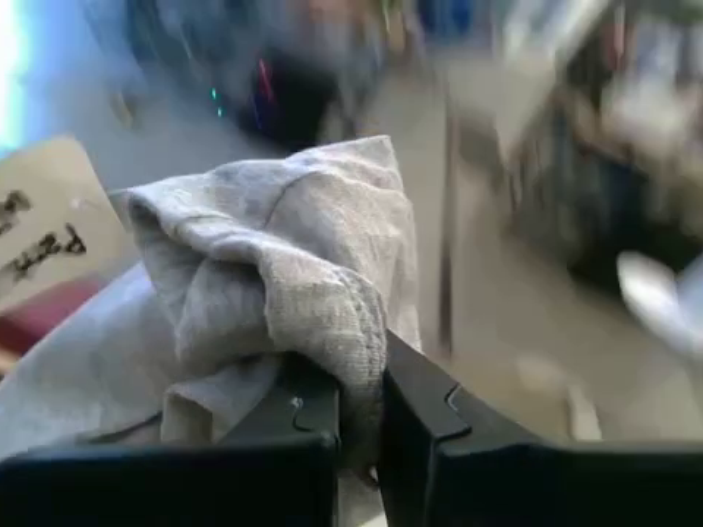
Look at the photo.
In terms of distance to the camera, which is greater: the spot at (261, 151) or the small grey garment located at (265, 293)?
spot at (261, 151)
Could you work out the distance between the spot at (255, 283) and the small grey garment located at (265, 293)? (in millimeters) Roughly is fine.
7
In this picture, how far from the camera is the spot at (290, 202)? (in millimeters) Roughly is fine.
112
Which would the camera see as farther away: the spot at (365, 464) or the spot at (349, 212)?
spot at (349, 212)
